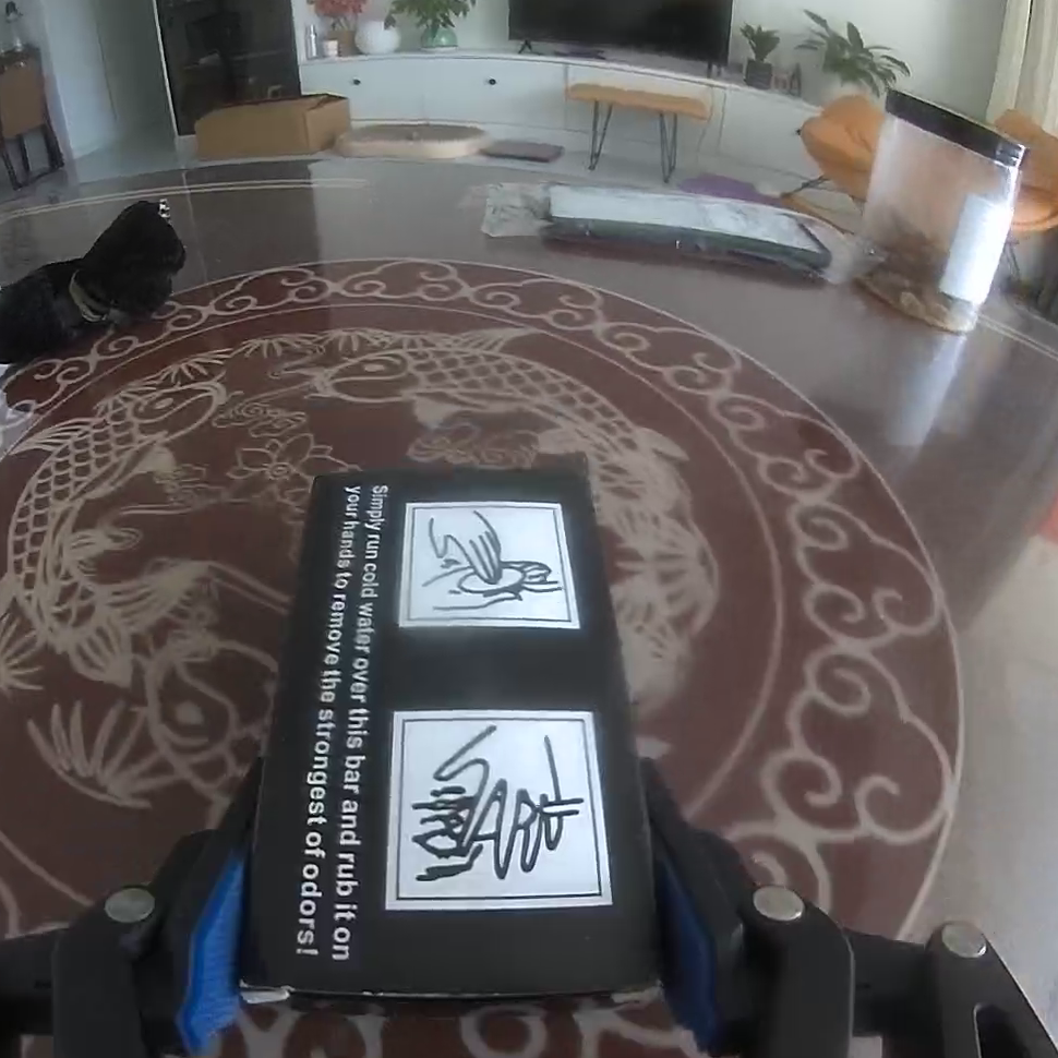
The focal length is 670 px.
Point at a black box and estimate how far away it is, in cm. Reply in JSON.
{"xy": [449, 833], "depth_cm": 8.7}
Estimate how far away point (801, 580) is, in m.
0.159
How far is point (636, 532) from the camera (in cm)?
17.1
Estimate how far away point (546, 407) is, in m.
0.206
